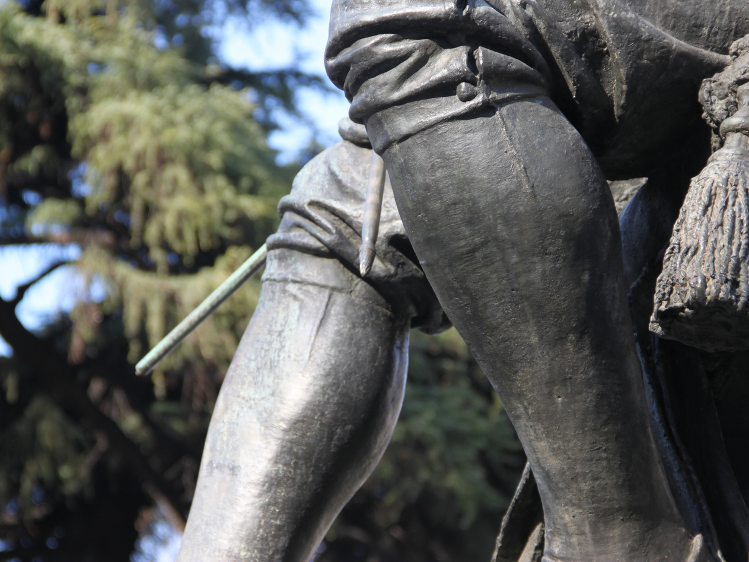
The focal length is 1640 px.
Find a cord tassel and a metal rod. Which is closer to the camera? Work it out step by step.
Cord tassel: pixel (727, 228), depth ~ 162.4 cm
Metal rod: pixel (203, 311), depth ~ 207.7 cm
Depths: 162.4 < 207.7
Answer: cord tassel
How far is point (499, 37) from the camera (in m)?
1.661
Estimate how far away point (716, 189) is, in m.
1.642
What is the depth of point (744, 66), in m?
1.726
